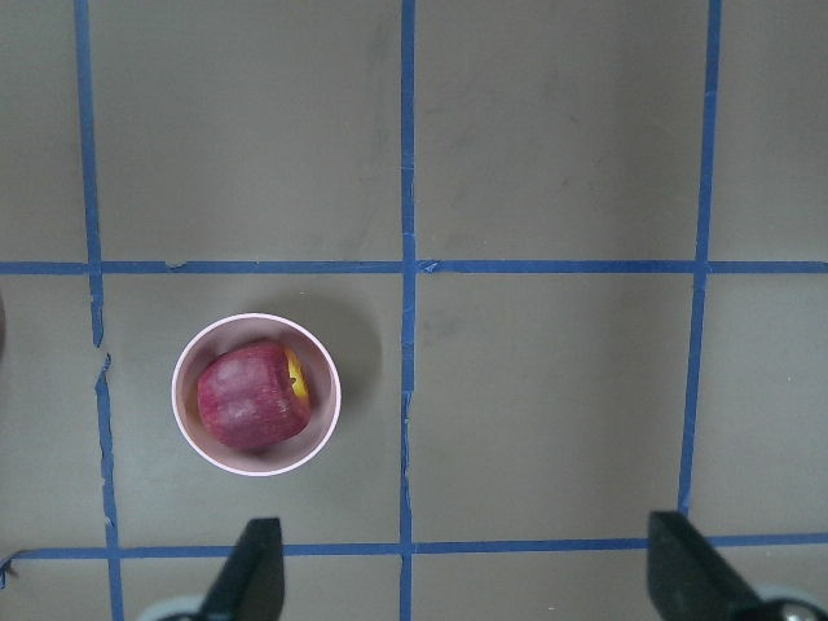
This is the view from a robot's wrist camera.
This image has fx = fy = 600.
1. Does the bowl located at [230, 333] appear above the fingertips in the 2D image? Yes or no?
yes
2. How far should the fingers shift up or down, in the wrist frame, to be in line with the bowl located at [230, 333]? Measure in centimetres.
1.1 cm up
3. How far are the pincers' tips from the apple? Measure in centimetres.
29.5 cm
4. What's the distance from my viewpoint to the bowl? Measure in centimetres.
46.1 cm
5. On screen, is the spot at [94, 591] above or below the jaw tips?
below
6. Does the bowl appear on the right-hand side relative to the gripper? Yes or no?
no
